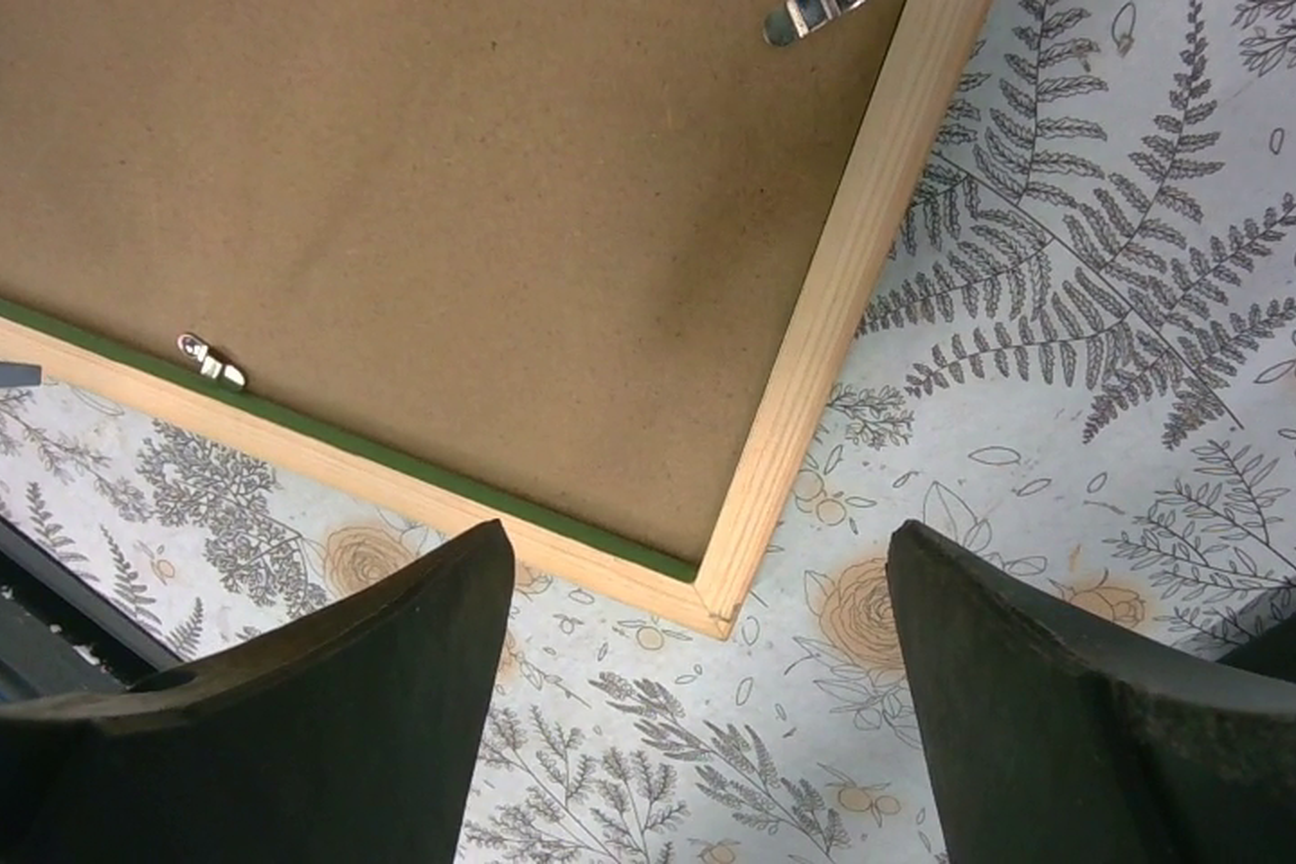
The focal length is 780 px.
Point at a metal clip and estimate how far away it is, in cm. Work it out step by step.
Position in the image: (215, 368)
Endpoints: (178, 338), (241, 388)
Size in pixels = √((241 - 178)² + (388 - 338)²) = 80 px
Real size ≈ 2.4 cm
Distance = focal length · real size / size in pixels = 780 · 2.4 / 80 = 23.4 cm
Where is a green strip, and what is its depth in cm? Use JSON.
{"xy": [294, 422], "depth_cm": 22.7}
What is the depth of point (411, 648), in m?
0.098
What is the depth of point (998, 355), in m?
0.190
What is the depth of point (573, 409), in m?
0.209
